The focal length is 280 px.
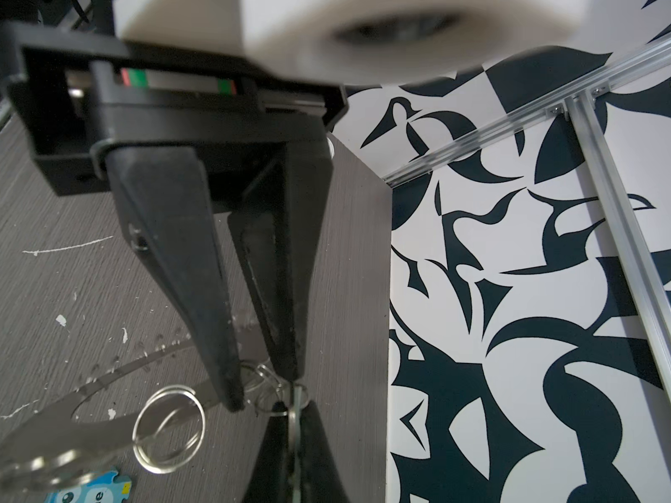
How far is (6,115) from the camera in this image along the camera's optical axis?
0.818 feet

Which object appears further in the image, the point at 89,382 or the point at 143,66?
the point at 89,382

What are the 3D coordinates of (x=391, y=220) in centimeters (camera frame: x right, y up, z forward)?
(14.4, 8.0, 81.7)

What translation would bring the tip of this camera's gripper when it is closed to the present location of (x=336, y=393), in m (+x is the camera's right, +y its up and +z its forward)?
(0.012, -0.191, 0.424)

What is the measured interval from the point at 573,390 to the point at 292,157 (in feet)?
1.96

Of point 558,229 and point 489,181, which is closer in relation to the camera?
point 558,229

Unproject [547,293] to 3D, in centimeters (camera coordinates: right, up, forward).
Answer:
(36.9, -7.1, 56.4)

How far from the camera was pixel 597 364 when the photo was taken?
19.34 inches

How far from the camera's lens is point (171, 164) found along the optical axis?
0.07 m

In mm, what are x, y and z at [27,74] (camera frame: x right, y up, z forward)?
(-71, 39, 55)

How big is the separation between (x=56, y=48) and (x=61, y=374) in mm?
318

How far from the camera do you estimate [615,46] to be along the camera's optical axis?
59.1 cm

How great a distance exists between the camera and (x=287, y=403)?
0.09 meters

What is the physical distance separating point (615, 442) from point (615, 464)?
25 mm

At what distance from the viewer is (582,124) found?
608 mm

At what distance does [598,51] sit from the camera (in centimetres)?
59.9

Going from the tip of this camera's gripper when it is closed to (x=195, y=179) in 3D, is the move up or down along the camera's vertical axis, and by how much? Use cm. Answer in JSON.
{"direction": "up", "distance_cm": 7.1}

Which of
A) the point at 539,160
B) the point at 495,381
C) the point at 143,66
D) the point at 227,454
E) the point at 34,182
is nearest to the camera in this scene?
the point at 143,66

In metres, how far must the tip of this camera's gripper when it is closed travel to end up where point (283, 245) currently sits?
0.05

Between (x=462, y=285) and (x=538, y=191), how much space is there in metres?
0.23

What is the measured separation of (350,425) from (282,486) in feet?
1.75

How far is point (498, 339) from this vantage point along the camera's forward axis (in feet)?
1.91

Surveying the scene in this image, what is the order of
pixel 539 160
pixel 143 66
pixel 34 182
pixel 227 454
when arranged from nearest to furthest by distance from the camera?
pixel 143 66
pixel 34 182
pixel 227 454
pixel 539 160

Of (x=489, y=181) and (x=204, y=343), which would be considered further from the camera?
(x=489, y=181)

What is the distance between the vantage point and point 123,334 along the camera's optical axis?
0.938ft

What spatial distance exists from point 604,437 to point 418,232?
467 millimetres

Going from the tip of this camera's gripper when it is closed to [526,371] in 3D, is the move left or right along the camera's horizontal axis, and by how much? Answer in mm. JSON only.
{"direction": "right", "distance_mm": 337}
